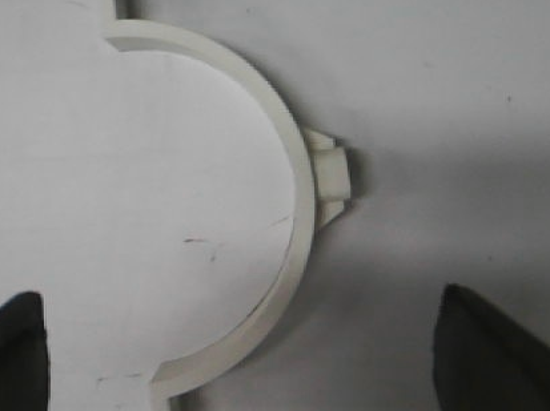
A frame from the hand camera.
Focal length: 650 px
The surface at column 252, row 177 has a depth from the camera of nine inches.
In the real scene, the surface at column 143, row 75 and the surface at column 169, row 285 are separated by three inches, point to point.
The z-distance from the camera to the surface at column 7, row 119 is nine inches.
Measured in 3D, the distance from the surface at column 184, row 306 to the surface at column 57, row 164 is three inches.
Along the camera's viewing axis, the surface at column 184, row 306 is nine inches out.
By my estimate, the surface at column 313, row 154 is nine inches from the camera.
